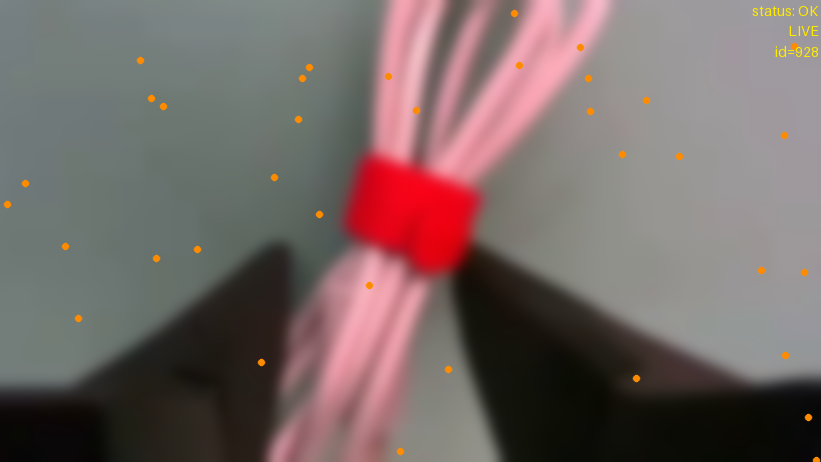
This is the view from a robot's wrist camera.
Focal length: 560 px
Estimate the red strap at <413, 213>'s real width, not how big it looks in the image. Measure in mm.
I'd estimate 13 mm.
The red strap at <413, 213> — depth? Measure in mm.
Its depth is about 83 mm.
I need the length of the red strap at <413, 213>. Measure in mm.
Around 20 mm, longest side.
